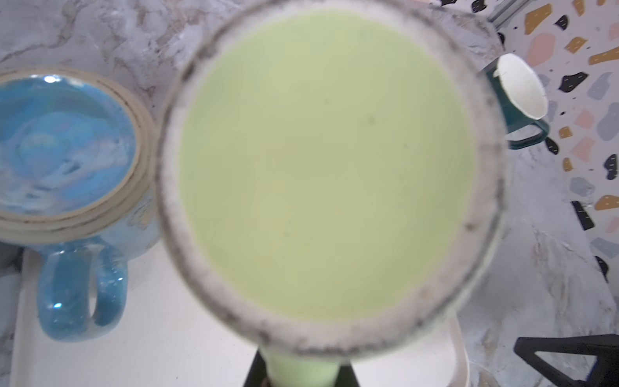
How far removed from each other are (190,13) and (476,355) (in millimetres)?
501

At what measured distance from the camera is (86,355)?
0.610 ft

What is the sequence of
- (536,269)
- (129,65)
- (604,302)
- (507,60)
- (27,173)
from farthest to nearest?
(604,302) > (536,269) > (507,60) > (129,65) > (27,173)

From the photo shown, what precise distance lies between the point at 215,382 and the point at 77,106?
0.20 m

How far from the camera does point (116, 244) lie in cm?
14.4

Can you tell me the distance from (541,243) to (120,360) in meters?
0.56

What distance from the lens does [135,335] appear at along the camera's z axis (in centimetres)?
20.0

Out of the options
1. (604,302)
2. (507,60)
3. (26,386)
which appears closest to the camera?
(26,386)

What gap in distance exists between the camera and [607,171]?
50.4cm

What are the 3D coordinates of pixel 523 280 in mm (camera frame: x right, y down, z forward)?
(310, 117, 390)

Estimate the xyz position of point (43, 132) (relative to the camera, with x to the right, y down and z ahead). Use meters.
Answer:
(-0.119, -0.026, 0.116)

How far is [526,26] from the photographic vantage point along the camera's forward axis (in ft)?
1.88

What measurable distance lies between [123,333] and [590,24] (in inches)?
32.34

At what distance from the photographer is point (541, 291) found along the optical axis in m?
0.40

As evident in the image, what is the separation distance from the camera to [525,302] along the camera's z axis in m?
0.38

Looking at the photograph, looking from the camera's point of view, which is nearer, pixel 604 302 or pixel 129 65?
pixel 129 65

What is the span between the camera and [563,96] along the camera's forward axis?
54.1cm

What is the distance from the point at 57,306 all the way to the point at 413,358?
30.2 cm

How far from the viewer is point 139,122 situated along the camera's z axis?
13.3cm

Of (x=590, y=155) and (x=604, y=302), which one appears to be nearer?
(x=604, y=302)

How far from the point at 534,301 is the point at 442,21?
47.4 cm

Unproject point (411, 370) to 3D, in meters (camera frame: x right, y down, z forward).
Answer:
(0.106, 0.172, 0.281)

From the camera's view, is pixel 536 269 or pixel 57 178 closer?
pixel 57 178
